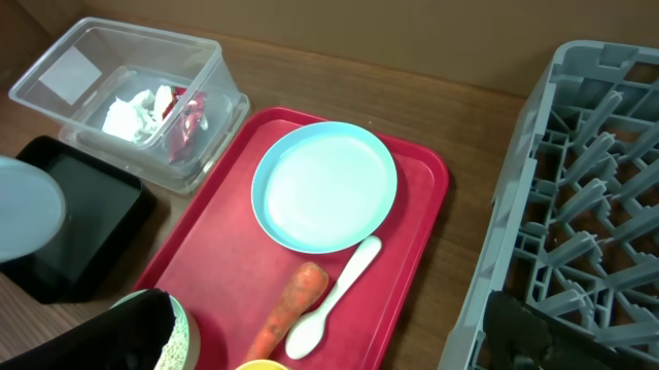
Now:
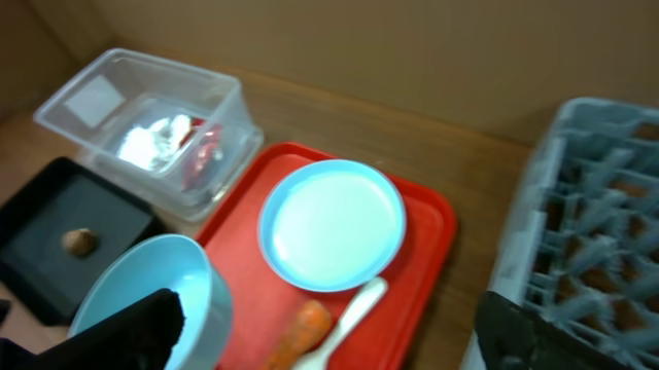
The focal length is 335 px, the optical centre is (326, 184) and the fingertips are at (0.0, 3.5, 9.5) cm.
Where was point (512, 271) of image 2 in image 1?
[506, 222]
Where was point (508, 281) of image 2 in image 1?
[503, 231]
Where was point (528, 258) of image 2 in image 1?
[522, 208]
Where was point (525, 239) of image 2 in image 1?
[518, 189]
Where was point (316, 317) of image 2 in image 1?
[313, 277]
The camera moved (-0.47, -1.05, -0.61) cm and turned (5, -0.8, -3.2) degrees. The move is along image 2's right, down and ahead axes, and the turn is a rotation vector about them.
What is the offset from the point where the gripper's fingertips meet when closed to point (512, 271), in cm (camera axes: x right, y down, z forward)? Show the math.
In image 1: (506, 222)
Lens distortion: small
With the camera's turn undone = (506, 222) rotated by (-5, 0.8, 3.2) degrees = (512, 263)
Parallax in y = 263 − 271 = -8 px, too small to triangulate
Depth ≈ 29.0 cm
Right of the camera ≈ 16.3 cm
Down from the camera ≈ 7.7 cm
From the fingertips = (right, down, depth) − fingertips = (16.3, 7.7, 29.0) − (0.0, 3.5, 9.5) = (16.3, 4.2, 19.5) cm
Between the fingers? no
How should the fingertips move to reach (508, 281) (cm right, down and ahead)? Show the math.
In image 1: (503, 231)
Lens distortion: small
With the camera's turn undone = (503, 231) rotated by (-5, 0.8, 3.2) degrees = (508, 272)
Parallax in y = 272 − 281 = -9 px, too small to triangulate
Depth ≈ 29.3 cm
Right of the camera ≈ 16.1 cm
Down from the camera ≈ 8.6 cm
From the fingertips = (right, down, depth) − fingertips = (16.1, 8.6, 29.3) − (0.0, 3.5, 9.5) = (16.1, 5.1, 19.8) cm
Between the fingers? no
